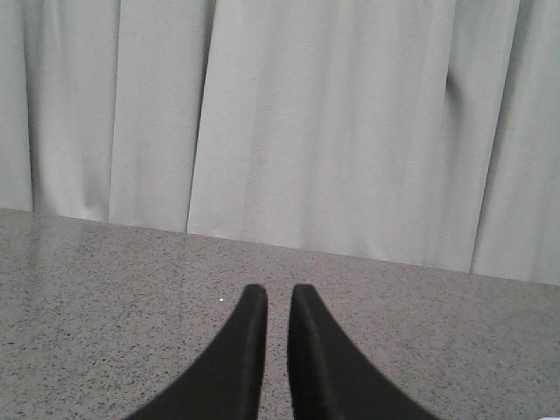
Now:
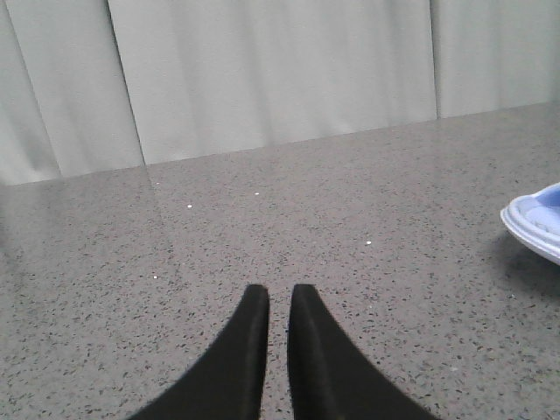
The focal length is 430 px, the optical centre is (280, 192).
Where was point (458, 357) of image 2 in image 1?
out of view
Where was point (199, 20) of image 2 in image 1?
[277, 125]
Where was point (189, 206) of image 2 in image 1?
[220, 298]
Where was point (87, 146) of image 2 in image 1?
[141, 202]
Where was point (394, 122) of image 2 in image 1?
[427, 263]
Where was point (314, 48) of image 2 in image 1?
[372, 176]
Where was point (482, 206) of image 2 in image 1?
[502, 402]
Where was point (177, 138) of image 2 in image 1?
[223, 218]
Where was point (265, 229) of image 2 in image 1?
hidden
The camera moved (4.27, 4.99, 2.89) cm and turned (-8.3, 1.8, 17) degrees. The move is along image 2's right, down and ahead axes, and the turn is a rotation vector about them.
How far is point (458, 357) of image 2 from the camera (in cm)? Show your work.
In image 1: out of view, so can't triangulate
Depth ≈ 21.6 cm
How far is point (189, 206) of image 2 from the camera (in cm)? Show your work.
In image 1: (220, 298)
Lens distortion: small
With the camera's turn undone = (220, 298) rotated by (8.3, -1.8, -17) degrees = (232, 249)
Shift in x = 232 − 189 = 43 px
Pixels from centre = 232 − 280 = -48 px
Depth = (focal length × move right − pixels from centre × move ahead) / shift = (430 × 4.27 − (-48) × 2.89) / 43 = (1836.1 − (-138.72)) / 43 = 1974.82 / 43 = 45.9 cm
